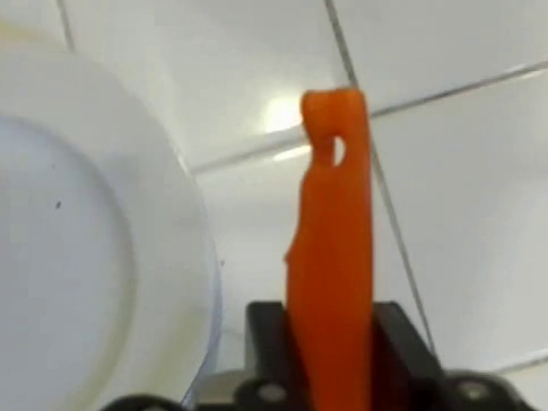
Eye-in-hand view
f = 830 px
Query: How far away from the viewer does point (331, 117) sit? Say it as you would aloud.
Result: Seventeen centimetres
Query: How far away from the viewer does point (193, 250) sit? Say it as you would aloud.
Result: Thirty-two centimetres
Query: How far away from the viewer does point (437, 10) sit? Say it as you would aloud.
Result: Thirty-six centimetres
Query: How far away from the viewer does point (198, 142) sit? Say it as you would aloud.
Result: Thirty-six centimetres
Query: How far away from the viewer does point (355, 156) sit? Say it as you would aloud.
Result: Sixteen centimetres
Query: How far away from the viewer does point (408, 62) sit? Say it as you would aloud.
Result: Thirty-six centimetres
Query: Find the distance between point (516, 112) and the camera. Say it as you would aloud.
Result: Thirty-five centimetres
